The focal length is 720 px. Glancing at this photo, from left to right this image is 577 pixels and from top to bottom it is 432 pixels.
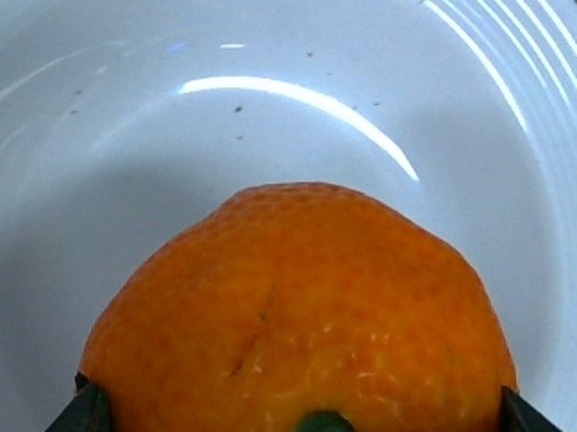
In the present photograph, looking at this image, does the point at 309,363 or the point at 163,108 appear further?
the point at 163,108

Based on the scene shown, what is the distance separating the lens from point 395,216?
0.356ft

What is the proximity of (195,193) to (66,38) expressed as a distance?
0.048 m

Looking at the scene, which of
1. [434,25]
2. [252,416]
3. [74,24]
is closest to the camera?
[252,416]

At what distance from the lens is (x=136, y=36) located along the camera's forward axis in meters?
0.175

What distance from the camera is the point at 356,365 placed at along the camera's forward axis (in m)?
0.088

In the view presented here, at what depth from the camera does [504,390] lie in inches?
3.84

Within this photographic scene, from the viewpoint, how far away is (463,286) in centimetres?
10.2

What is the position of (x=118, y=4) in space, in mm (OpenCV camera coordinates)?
(-40, -49, 169)

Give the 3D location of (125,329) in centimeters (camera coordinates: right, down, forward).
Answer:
(-2.2, 1.6, 9.6)

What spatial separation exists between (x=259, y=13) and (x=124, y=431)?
0.407 feet

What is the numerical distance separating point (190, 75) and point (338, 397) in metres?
0.119

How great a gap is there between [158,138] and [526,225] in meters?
0.097

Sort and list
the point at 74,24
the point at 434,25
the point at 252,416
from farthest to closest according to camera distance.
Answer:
the point at 434,25 → the point at 74,24 → the point at 252,416

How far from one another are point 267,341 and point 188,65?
4.44 inches

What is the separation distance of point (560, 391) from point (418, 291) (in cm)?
10.4

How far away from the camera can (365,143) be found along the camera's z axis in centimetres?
19.8

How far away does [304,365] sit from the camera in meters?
0.087

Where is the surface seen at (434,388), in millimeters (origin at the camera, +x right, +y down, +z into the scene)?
(18, 22, 90)

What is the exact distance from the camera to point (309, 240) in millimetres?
97

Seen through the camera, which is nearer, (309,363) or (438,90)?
(309,363)

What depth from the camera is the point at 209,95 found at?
18.8cm

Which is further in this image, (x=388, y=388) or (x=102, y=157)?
(x=102, y=157)
